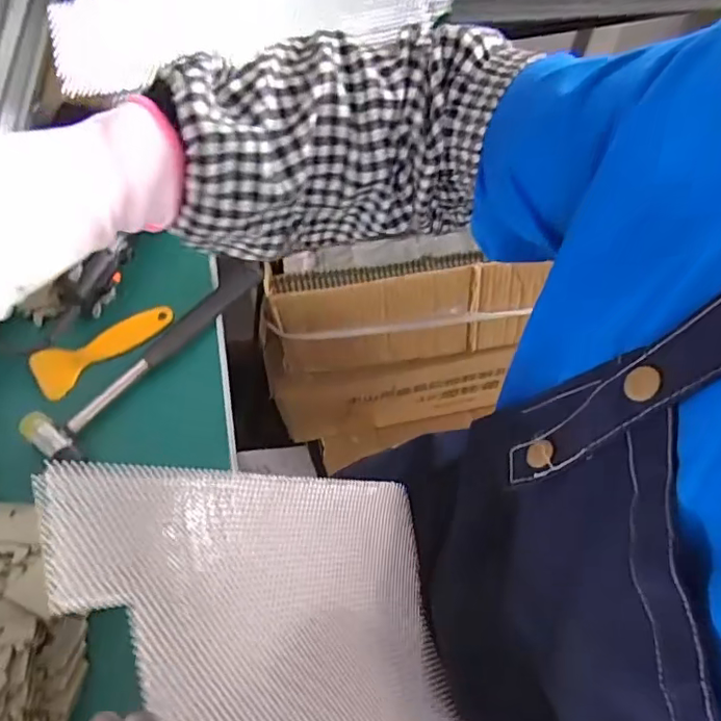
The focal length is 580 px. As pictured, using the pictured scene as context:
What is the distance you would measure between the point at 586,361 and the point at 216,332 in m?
0.354

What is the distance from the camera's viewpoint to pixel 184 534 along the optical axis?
0.385 meters

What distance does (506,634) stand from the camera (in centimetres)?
35.1

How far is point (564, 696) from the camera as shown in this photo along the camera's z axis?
11.06 inches

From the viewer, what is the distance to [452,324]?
2.409 feet

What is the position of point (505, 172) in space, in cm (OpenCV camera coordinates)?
(7.6, -9.5, 32.2)

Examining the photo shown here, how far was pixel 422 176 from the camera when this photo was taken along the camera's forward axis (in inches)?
14.23

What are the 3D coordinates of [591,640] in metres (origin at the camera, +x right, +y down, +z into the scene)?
(0.112, 0.135, 0.259)

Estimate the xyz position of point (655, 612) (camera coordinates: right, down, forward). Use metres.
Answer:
(0.122, 0.104, 0.222)

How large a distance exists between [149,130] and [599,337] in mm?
227

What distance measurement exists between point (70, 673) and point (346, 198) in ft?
1.252

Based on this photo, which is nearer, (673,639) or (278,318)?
(673,639)

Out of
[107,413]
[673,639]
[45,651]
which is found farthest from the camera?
[107,413]

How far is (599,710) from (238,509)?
0.272 m

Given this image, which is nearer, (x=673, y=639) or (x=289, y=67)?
(x=673, y=639)

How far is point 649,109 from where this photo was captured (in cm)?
25.4

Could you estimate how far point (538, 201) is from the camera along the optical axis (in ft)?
1.032

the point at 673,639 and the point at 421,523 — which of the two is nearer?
the point at 673,639

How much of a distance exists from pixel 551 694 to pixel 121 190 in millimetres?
331

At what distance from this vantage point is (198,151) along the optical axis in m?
0.288

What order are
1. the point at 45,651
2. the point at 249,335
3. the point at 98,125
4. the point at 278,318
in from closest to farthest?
the point at 98,125, the point at 45,651, the point at 278,318, the point at 249,335

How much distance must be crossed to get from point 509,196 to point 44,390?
0.423m

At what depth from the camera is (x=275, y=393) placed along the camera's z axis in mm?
823
